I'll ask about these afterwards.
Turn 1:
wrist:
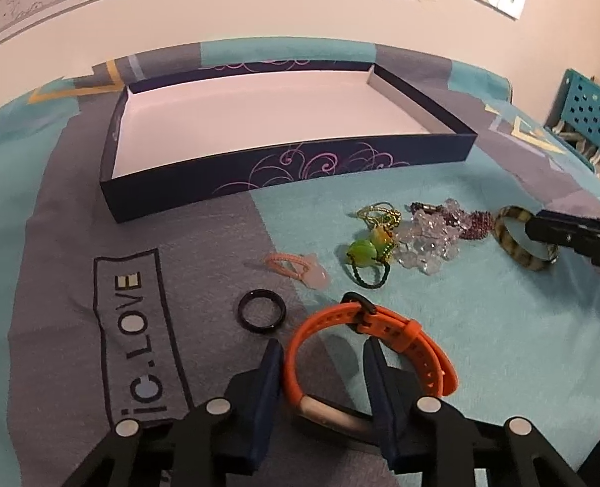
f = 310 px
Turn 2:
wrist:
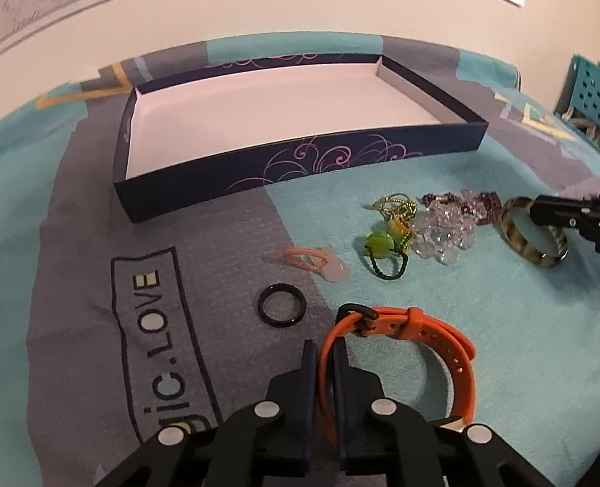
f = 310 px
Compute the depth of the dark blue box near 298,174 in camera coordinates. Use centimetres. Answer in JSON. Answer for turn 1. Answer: {"value_cm": 20.1}
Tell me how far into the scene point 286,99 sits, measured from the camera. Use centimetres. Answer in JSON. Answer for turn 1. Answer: {"value_cm": 29.3}
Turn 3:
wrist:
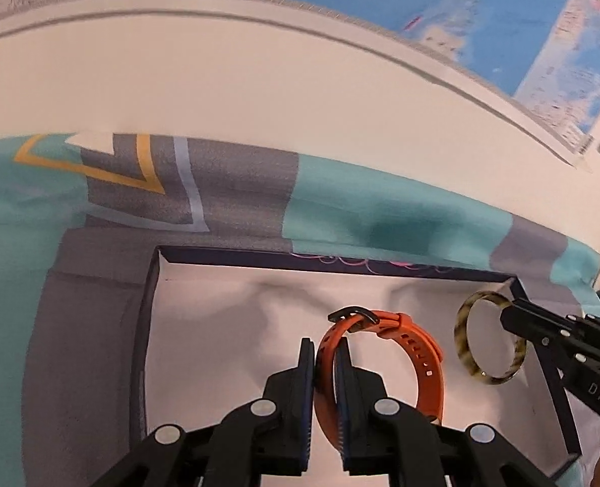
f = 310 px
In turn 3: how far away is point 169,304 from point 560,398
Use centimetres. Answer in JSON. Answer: {"value_cm": 30.6}
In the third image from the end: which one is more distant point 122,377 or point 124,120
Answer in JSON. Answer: {"value": "point 124,120"}
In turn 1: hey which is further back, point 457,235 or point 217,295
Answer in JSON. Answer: {"value": "point 457,235"}
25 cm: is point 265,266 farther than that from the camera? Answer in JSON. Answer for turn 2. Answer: {"value": false}
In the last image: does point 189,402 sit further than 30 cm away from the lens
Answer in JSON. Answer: {"value": false}
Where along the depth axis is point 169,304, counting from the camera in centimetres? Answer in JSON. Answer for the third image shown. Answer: {"value_cm": 16.7}
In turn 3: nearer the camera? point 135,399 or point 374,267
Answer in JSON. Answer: {"value": "point 135,399"}
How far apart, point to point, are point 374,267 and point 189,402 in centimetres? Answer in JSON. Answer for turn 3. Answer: {"value_cm": 14.0}
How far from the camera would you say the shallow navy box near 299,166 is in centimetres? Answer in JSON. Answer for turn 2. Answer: {"value_cm": 19.6}
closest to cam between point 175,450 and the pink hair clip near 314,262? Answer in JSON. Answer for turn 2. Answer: {"value": "point 175,450"}
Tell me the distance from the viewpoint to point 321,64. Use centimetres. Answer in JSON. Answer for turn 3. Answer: {"value_cm": 18.6}
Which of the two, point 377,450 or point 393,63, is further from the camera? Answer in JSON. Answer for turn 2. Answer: {"value": "point 393,63"}
